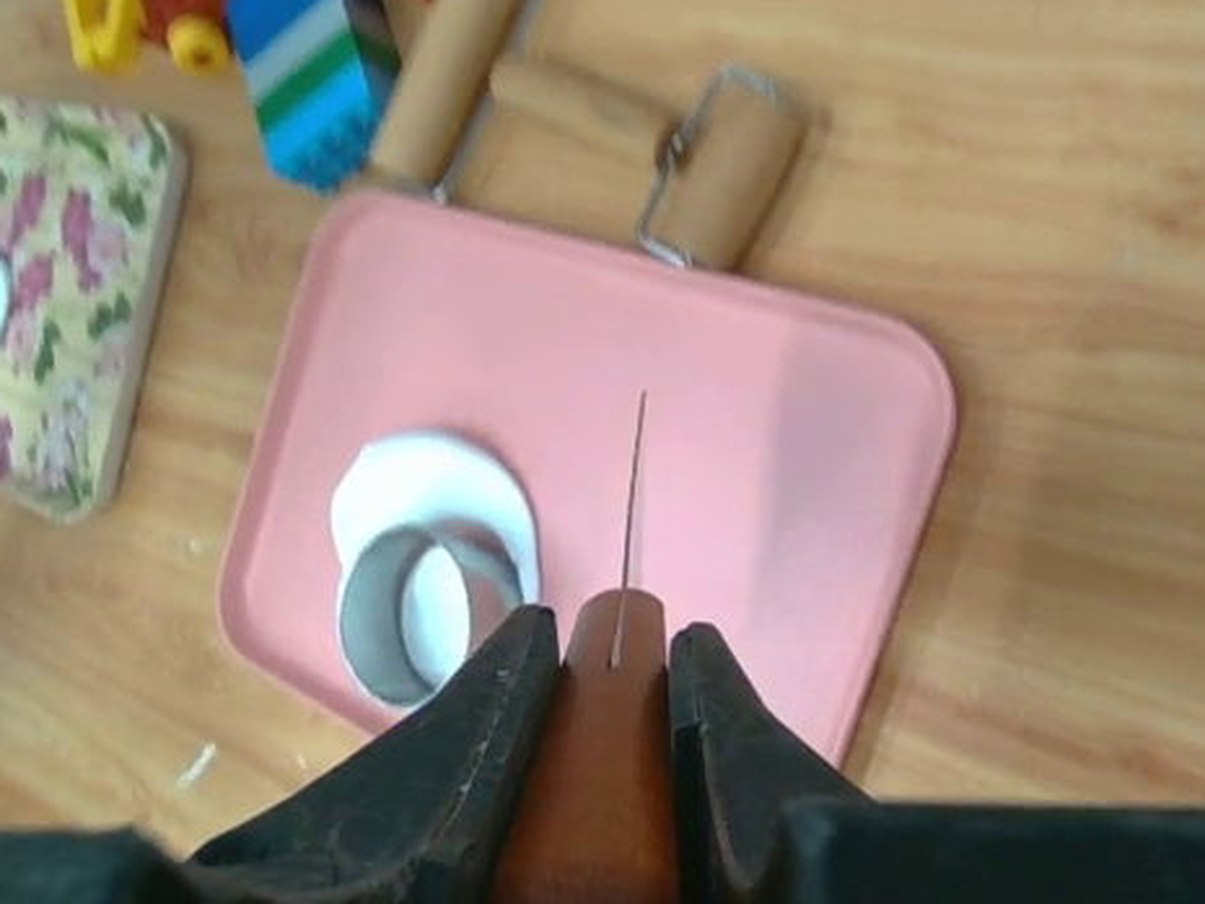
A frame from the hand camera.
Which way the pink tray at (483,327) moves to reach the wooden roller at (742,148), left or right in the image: right.
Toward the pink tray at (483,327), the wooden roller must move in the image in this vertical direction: down.
